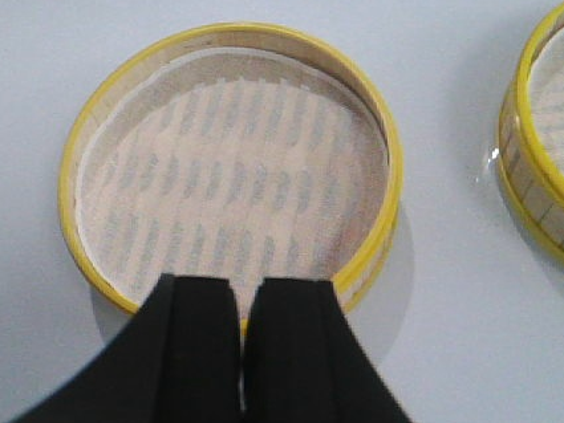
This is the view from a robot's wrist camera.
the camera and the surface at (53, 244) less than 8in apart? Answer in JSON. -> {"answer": false}
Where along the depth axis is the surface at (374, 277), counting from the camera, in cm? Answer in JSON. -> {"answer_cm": 42.9}
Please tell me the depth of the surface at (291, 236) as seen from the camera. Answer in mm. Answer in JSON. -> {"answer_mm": 430}
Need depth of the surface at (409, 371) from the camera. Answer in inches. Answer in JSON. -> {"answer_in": 16.1}
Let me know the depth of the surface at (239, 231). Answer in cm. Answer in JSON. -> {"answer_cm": 43.9}
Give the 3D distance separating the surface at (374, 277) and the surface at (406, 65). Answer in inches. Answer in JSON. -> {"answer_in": 6.9}
